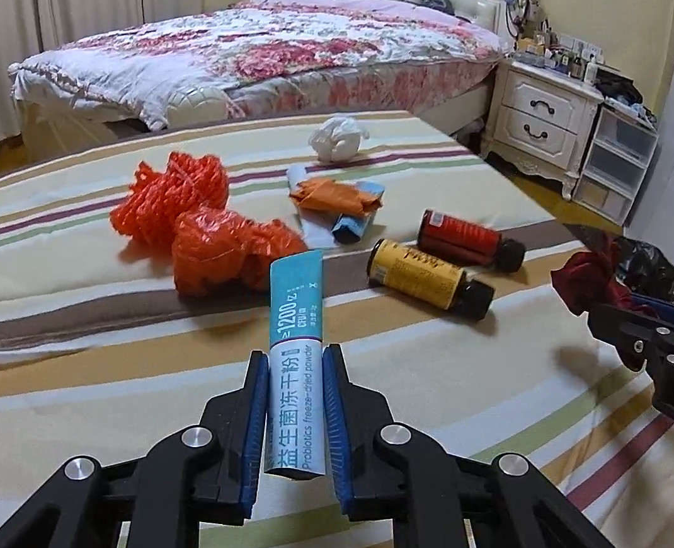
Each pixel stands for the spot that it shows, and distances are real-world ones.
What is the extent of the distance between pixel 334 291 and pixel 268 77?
1.816 feet

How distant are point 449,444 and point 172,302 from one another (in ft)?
0.52

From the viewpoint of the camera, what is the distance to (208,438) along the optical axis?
0.240 feet

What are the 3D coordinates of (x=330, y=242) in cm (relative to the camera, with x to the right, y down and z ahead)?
(-0.4, -2.0, 24.1)

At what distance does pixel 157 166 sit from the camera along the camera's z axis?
0.32m

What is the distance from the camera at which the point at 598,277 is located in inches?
6.17

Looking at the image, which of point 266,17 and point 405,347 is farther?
point 266,17

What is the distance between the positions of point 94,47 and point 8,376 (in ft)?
4.24

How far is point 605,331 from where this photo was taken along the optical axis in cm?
15.1

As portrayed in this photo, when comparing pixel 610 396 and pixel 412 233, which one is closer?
pixel 610 396

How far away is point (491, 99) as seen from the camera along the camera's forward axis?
1.72 m

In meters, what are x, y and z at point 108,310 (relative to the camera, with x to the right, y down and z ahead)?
(-0.126, 0.021, 0.188)

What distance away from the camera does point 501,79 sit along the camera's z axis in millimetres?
1542

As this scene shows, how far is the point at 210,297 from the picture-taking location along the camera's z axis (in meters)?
0.20

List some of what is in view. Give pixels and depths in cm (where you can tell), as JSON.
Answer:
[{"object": "white paper ball", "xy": [340, 140], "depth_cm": 31.5}, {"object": "orange mesh", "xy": [170, 197]}, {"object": "yellow bottle", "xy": [428, 279], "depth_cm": 20.1}, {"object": "red bottle", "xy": [469, 241], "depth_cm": 23.0}]

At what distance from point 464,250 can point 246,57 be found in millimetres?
611

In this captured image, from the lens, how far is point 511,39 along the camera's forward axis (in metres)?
1.66

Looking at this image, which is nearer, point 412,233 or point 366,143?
point 412,233
